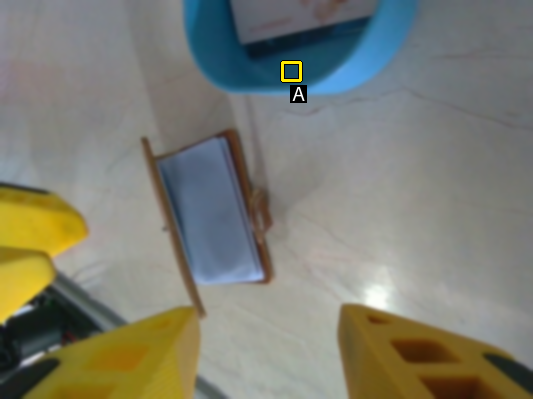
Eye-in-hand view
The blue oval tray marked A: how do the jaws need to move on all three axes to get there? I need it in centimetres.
1.3 cm right; 5.8 cm up; 11.8 cm forward
